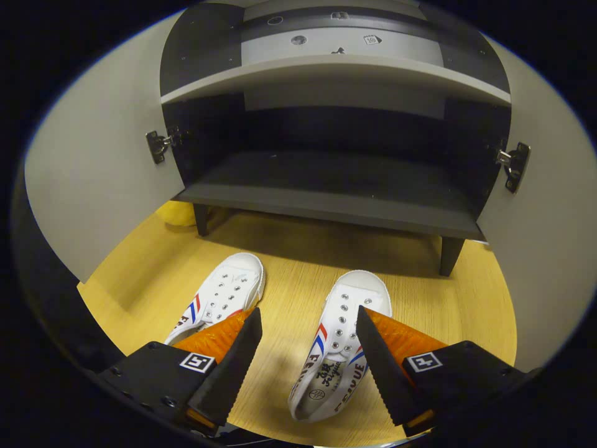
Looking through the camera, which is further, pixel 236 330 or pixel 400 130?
pixel 400 130

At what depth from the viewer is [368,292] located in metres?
0.223

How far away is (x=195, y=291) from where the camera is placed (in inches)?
10.51

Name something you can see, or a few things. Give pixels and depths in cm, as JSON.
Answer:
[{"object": "shoe cabinet", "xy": [339, 186], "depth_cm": 27.3}]

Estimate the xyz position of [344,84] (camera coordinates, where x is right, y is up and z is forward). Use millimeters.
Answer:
(95, 353, 331)

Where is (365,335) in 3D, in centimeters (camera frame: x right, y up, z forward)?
(4.4, -8.5, 10.8)

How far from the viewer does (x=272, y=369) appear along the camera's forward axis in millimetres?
169

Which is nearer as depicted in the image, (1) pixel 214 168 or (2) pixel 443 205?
(2) pixel 443 205

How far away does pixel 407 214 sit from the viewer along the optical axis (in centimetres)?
21.1

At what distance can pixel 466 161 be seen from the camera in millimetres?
218

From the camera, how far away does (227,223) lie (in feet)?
1.334

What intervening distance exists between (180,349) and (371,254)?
1.002 ft

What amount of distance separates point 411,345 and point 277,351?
0.573ft

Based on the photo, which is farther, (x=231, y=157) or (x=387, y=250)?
(x=231, y=157)

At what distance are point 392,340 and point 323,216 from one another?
17.2 centimetres

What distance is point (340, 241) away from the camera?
34.4cm

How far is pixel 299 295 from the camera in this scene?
10.21 inches

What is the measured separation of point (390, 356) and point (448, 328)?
21.4cm
